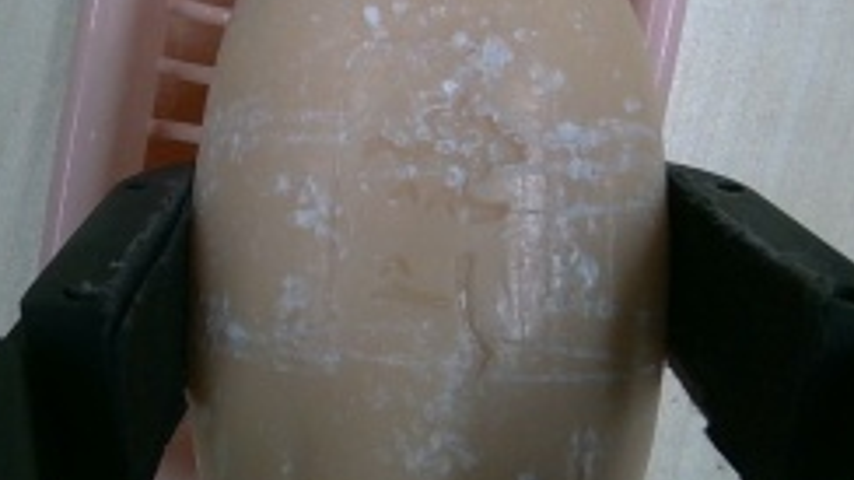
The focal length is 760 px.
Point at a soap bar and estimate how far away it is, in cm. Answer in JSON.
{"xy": [432, 190], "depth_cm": 7.5}
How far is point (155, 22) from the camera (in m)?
0.120
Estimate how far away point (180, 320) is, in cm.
8.3
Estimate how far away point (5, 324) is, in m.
0.143
